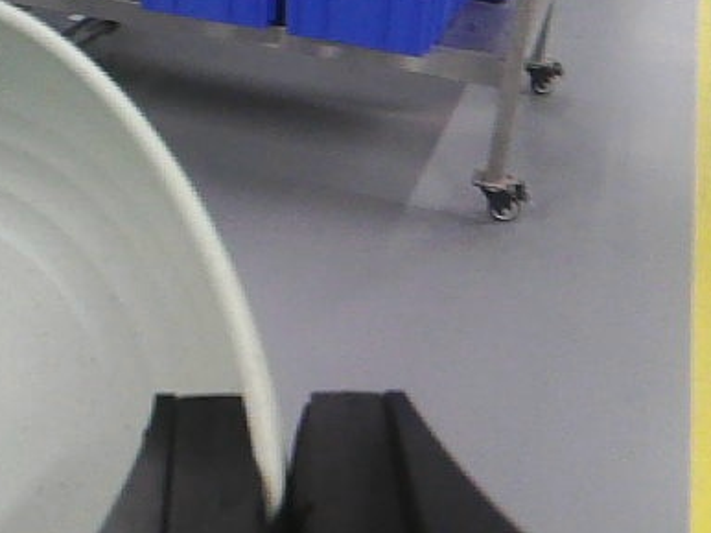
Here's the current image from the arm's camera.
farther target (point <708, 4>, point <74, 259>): point <708, 4>
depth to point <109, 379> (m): 0.16
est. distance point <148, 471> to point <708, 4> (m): 3.51
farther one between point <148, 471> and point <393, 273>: point <393, 273>
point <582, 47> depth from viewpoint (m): 2.92
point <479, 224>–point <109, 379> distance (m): 1.93
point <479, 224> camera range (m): 2.07
